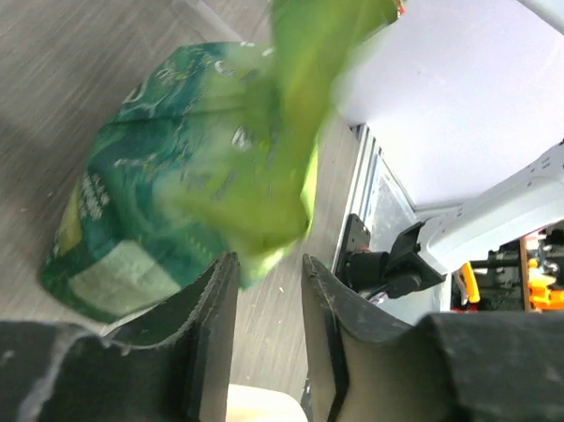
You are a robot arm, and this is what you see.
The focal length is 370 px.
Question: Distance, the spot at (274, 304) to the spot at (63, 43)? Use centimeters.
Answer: Roughly 33.7 centimeters in a straight line.

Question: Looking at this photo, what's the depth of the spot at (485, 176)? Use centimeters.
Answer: That's 78.5 centimeters.

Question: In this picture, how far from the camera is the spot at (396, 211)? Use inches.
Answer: Roughly 31.9 inches.

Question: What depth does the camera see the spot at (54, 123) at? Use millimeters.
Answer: That's 277 millimeters.

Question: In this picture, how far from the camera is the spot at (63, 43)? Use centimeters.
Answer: Roughly 29.1 centimeters.

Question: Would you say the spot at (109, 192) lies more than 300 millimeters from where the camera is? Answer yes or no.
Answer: No

